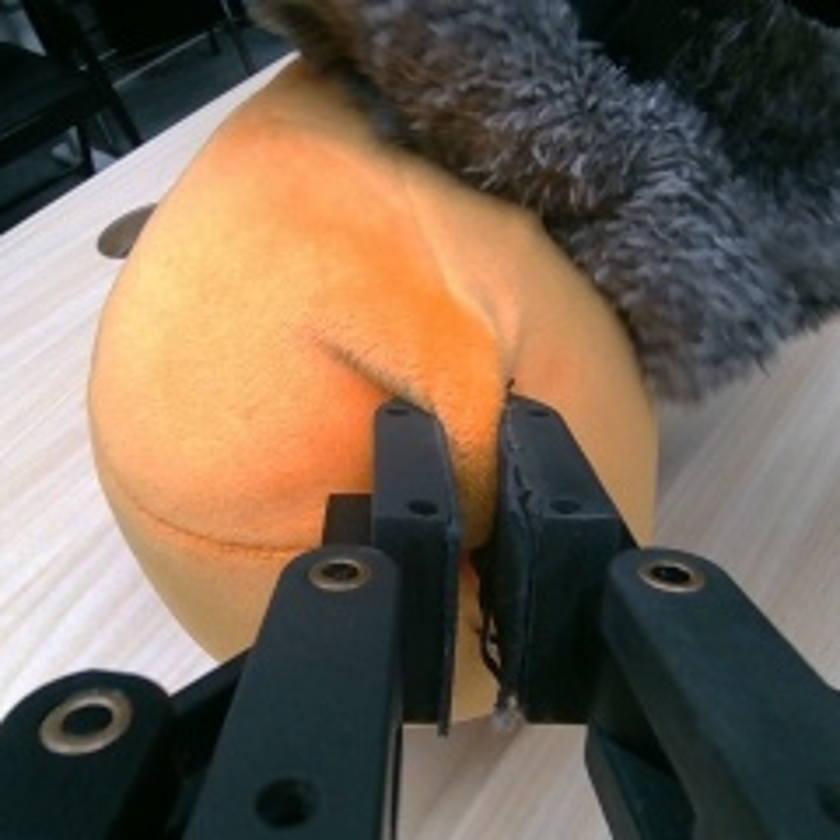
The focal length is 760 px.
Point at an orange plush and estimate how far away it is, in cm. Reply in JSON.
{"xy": [341, 285], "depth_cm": 10.7}
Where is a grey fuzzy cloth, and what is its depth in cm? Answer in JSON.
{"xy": [747, 183], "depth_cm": 13.9}
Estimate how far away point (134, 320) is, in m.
0.116
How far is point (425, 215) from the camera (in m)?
0.125
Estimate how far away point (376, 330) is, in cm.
10.3
